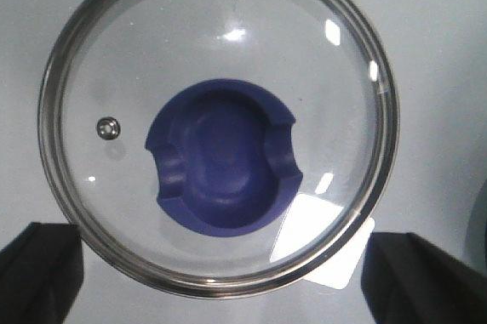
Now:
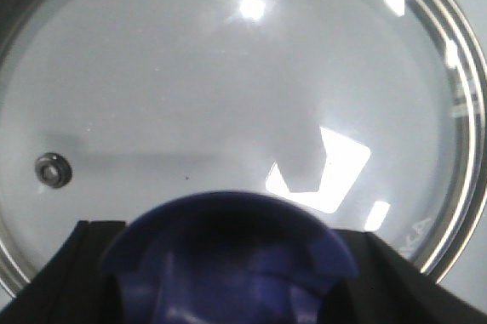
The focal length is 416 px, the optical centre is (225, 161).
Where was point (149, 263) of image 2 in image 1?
[178, 130]
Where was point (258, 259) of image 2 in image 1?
[245, 129]
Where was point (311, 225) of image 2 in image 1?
[272, 95]
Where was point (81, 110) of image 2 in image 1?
[125, 81]
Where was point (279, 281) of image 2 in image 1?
[259, 140]
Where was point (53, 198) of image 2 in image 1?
[104, 149]
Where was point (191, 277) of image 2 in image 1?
[205, 145]
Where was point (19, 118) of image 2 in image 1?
[84, 89]
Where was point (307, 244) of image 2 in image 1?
[272, 109]
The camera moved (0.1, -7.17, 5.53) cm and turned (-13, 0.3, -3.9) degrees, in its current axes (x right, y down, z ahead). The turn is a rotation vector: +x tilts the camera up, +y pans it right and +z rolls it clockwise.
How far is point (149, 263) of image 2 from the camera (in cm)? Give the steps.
Match in image 1: (178, 130)
Lens distortion: small
With the camera's turn undone = (178, 130) rotated by (13, -0.3, 3.9) degrees = (179, 28)
Disparity in y = 28 - 263 = -235 px
Pixels from centre = 28 - 161 = -133 px
Depth = (focal length · move down - pixels from centre · move ahead) / disparity = (416 · (-7.17) - (-133) · 5.53) / (-235) = (-2982.72 - (-735.49)) / (-235) = -2247.23 / (-235) = 9.6 cm
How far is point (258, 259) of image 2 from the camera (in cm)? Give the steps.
Match in image 1: (245, 129)
Lens distortion: small
With the camera's turn undone = (245, 129) rotated by (13, -0.3, 3.9) degrees = (249, 32)
Disparity in y = 32 - 259 = -227 px
Pixels from centre = 32 - 161 = -129 px
Depth = (focal length · move down - pixels from centre · move ahead) / disparity = (416 · (-7.17) - (-129) · 5.53) / (-227) = (-2982.72 - (-713.37)) / (-227) = -2269.35 / (-227) = 10.0 cm
